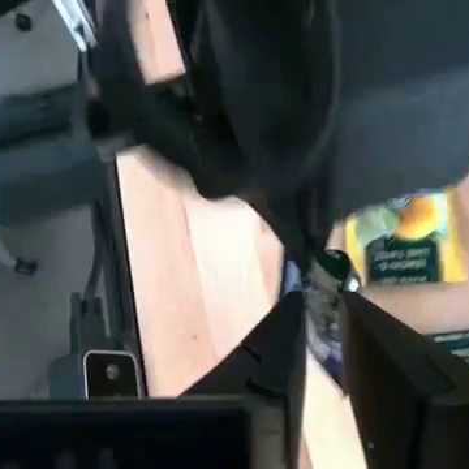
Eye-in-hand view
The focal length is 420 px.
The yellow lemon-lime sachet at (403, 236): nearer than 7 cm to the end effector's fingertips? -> no
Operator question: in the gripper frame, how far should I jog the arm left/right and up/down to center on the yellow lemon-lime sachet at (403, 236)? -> 5.7 cm to the right, 3.3 cm down
